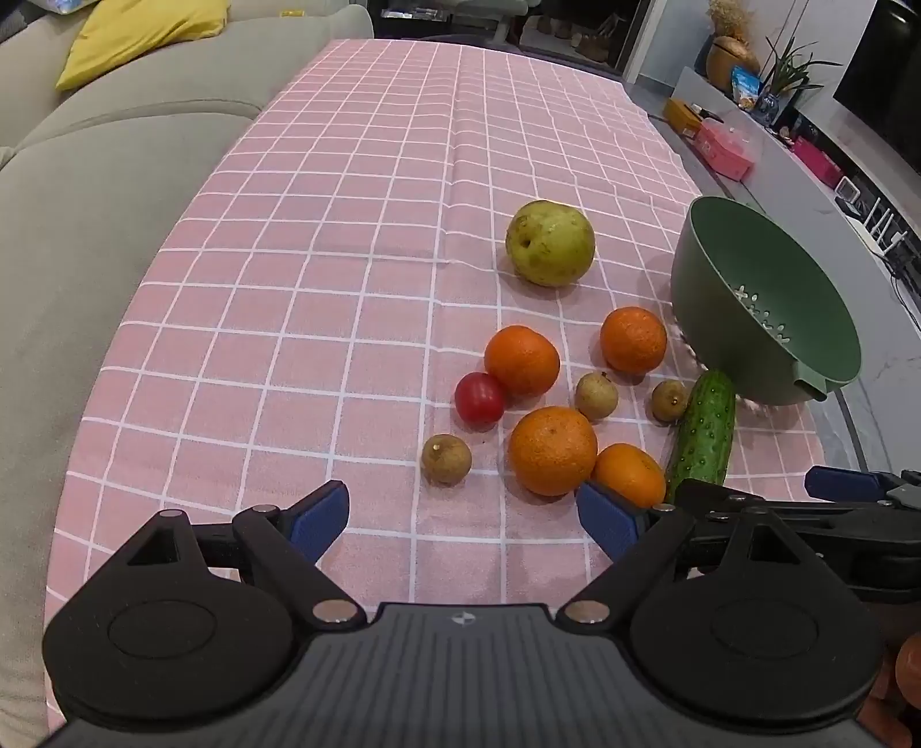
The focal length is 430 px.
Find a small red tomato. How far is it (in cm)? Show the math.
Position in the image: (478, 396)
Endpoints: (479, 372), (479, 428)
Size in pixels = 428 − 372 = 56 px
Real size ≈ 3.0 cm
Distance from the camera = focal length × real size / size in pixels = 430 × 3.0 / 56 = 23.0 cm
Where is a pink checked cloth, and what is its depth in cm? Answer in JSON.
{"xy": [299, 336], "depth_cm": 25.5}
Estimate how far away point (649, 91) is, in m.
2.11
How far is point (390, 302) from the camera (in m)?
0.28
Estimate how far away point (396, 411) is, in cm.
23.9
